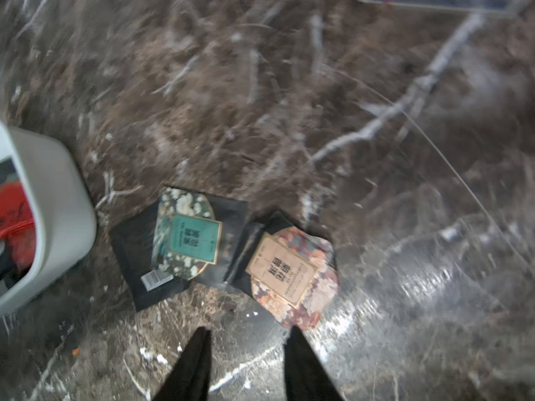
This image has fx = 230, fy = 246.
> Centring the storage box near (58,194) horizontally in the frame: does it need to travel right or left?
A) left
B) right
B
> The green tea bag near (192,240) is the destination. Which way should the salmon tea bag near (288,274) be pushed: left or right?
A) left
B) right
A
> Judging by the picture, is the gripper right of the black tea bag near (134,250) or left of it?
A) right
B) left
A
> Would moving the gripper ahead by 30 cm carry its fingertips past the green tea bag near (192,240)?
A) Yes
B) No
A
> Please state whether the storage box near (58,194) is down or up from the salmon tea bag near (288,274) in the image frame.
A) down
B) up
B
